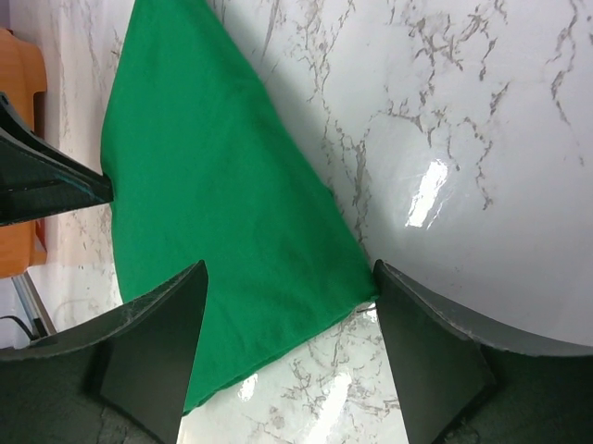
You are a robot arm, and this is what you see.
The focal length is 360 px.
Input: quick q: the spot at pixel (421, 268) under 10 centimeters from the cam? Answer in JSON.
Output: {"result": false}
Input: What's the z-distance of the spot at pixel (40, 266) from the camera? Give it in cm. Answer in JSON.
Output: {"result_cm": 58.8}
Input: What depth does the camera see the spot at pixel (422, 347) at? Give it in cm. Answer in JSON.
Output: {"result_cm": 9.7}
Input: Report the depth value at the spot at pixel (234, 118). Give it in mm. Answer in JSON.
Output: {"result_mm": 178}
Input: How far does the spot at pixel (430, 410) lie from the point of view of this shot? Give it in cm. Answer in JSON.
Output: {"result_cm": 9.2}
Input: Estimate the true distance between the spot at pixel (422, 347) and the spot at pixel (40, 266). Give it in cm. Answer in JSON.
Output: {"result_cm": 66.8}
